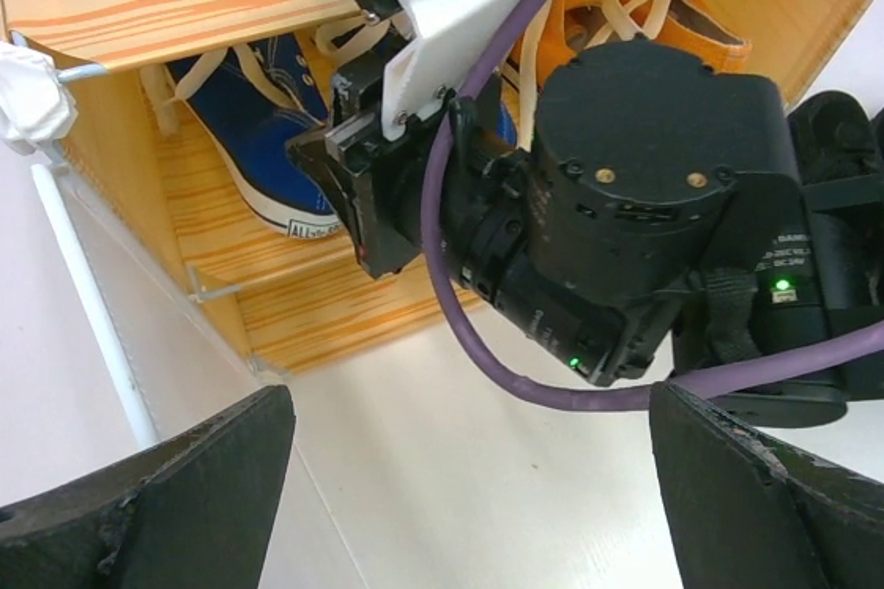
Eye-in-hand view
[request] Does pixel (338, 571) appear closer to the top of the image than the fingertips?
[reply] no
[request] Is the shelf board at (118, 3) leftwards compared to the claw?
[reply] yes
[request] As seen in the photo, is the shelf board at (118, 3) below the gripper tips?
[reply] no
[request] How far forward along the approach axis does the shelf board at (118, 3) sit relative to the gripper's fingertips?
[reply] roughly 13.2 centimetres
